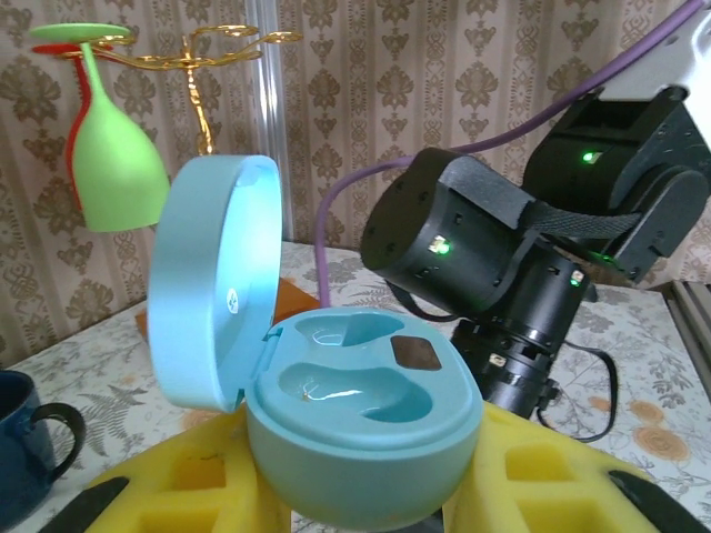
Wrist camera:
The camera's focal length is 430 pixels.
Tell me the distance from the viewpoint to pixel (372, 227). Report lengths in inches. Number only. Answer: 8.8
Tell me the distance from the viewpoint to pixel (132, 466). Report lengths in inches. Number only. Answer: 2.5
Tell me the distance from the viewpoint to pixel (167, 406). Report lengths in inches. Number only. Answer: 16.6
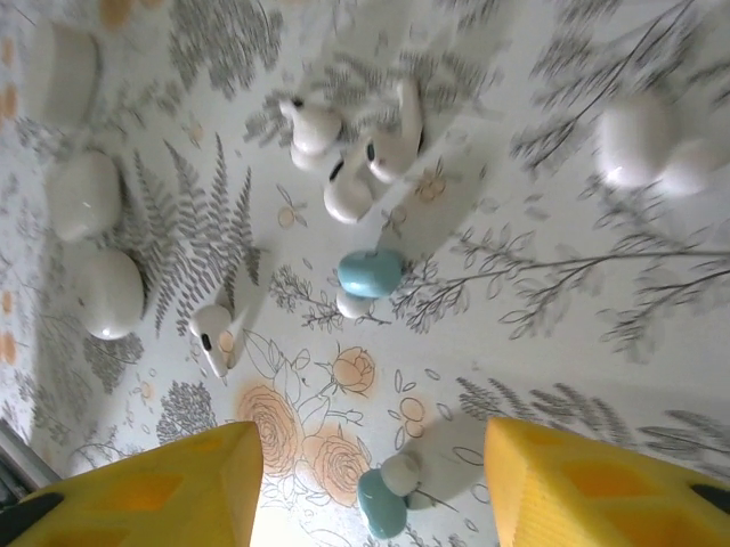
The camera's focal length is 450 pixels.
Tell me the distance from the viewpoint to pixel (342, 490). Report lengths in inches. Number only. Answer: 6.6
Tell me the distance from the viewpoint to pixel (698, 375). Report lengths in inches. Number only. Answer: 4.0
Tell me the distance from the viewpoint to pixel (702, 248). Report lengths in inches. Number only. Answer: 4.0
